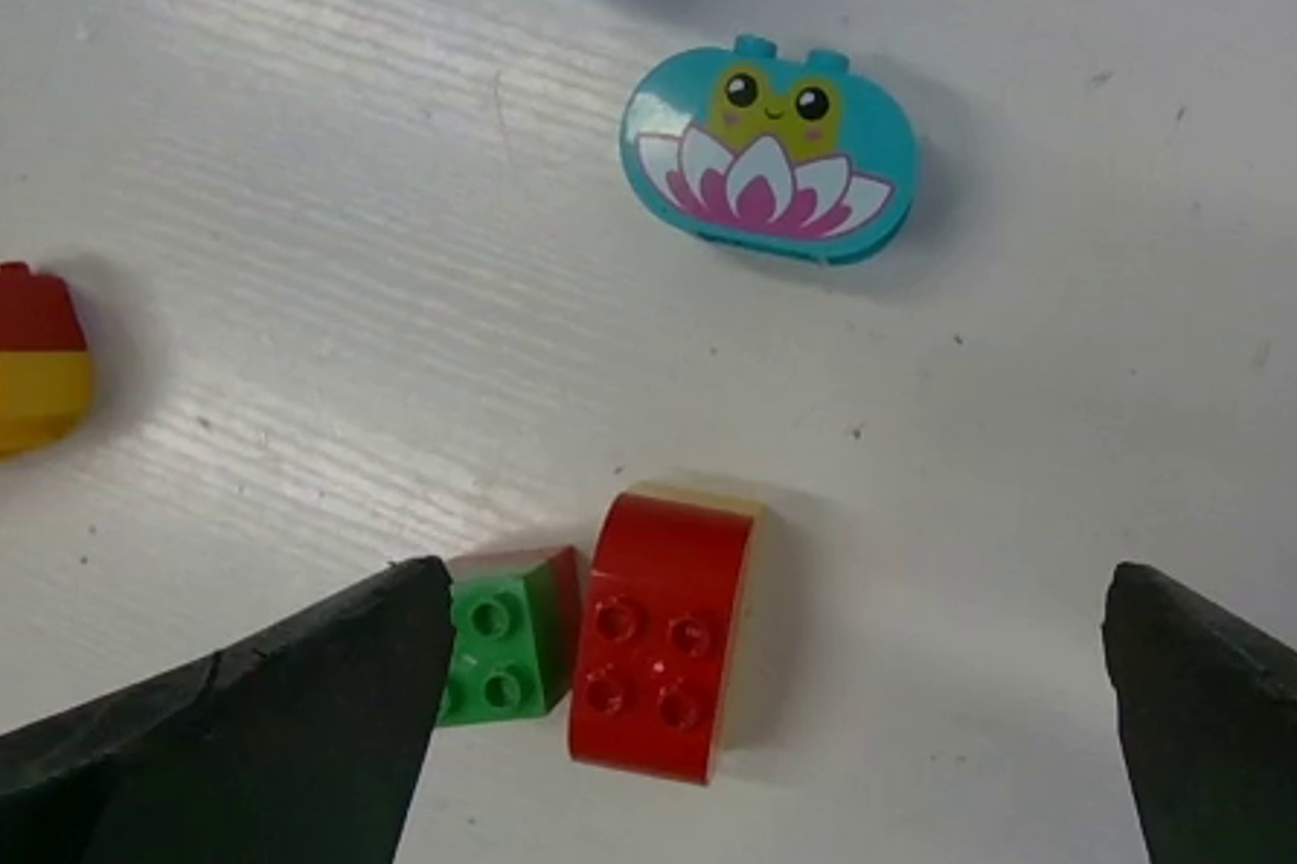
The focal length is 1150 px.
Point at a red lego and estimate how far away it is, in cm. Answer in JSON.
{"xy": [664, 594], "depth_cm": 24.4}
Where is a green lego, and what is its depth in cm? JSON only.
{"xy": [510, 597], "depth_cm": 24.4}
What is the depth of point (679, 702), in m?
0.245
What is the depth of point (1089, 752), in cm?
27.8
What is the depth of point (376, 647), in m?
0.126
